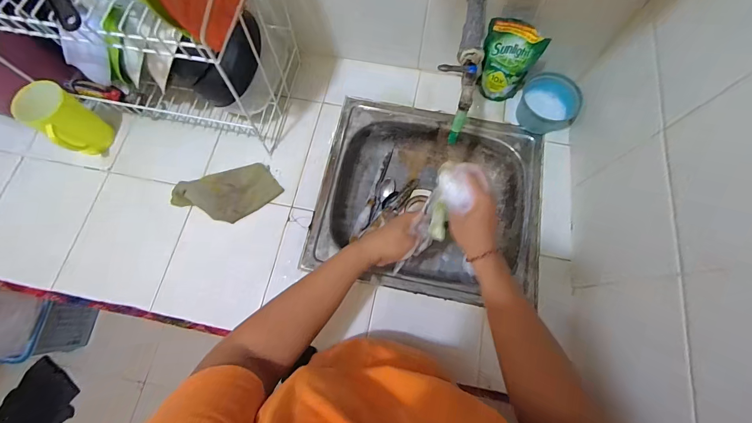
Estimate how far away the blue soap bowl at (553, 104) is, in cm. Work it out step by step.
Edge pixels: (517, 104), (582, 104)
Real size ≈ 13.5 cm
Size in pixels = 582 - 517 = 65 px
Focal length ≈ 320 px
Depth = focal length · real size / size in pixels = 320 · 13.5 / 65 = 66.5 cm
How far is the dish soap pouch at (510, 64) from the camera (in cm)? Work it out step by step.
Edge pixels: (529, 23), (482, 95)
Real size ≈ 16.7 cm
Size in pixels = √((529 - 482)² + (95 - 23)²) = 86 px
Depth = focal length · real size / size in pixels = 320 · 16.7 / 86 = 62.1 cm
